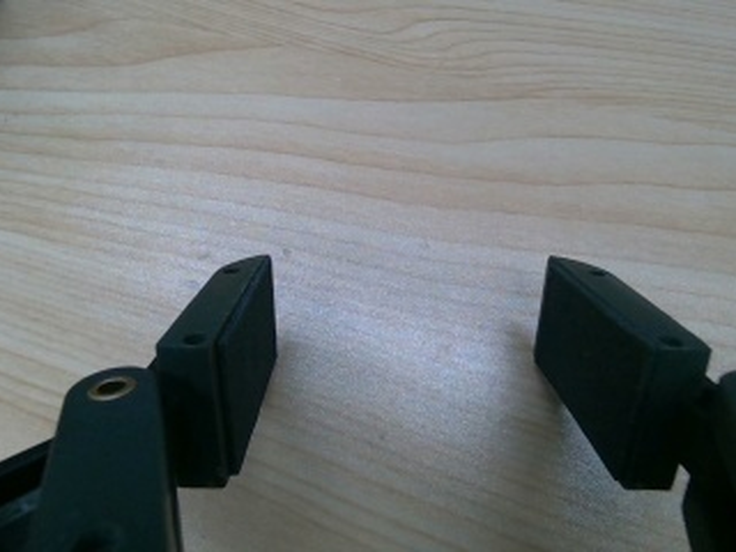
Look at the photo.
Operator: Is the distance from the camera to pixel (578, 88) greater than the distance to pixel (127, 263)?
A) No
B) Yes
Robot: B)
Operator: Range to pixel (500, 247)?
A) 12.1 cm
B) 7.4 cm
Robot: A)
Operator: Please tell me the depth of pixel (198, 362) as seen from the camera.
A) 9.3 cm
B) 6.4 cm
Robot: B)
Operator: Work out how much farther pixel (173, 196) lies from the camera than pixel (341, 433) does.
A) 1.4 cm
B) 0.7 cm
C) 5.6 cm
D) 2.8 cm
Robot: D)
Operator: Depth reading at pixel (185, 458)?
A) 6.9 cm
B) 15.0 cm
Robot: A)
